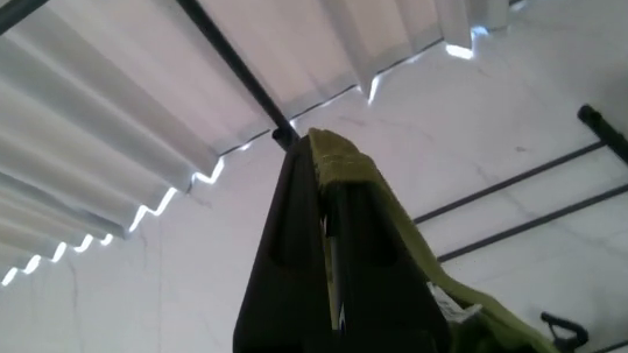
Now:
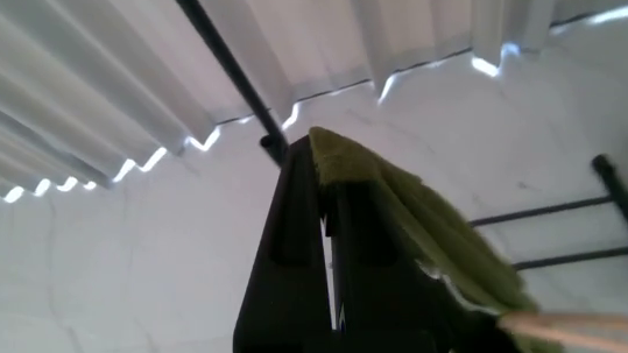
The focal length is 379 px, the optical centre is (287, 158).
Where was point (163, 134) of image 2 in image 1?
[170, 173]
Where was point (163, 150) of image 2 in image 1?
[173, 190]
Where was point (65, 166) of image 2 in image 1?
[81, 223]
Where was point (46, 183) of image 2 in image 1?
[62, 246]
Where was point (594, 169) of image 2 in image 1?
[582, 120]
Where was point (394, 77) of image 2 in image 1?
[378, 78]
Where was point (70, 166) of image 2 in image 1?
[86, 222]
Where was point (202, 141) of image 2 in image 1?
[208, 174]
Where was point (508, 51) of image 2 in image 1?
[477, 33]
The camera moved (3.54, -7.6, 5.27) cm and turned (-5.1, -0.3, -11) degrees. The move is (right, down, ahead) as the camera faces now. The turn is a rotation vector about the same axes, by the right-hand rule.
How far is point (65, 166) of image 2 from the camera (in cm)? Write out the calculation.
Same point in image 1: (81, 223)
Lens distortion: small
Corrected for the turn = (81, 223) rotated by (5.1, 0.3, 11) degrees = (80, 149)
Shift in y = 149 − 166 = -17 px
Pixels from centre = 149 − 158 = -9 px
Depth = (focal length × move down − pixels from centre × move ahead) ÷ shift = (379 × (-7.6) − (-9) × 5.27) ÷ (-17) = (-2880.4 − (-47.43)) ÷ (-17) = -2832.97 ÷ (-17) = 166.6 cm
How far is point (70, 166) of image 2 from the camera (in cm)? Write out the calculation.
Same point in image 1: (86, 222)
Lens distortion: small
Corrected for the turn = (86, 222) rotated by (5.1, 0.3, 11) degrees = (85, 149)
Shift in y = 149 − 166 = -17 px
Pixels from centre = 149 − 158 = -9 px
Depth = (focal length × move down − pixels from centre × move ahead) ÷ shift = (379 × (-7.6) − (-9) × 5.27) ÷ (-17) = (-2880.4 − (-47.43)) ÷ (-17) = -2832.97 ÷ (-17) = 166.6 cm
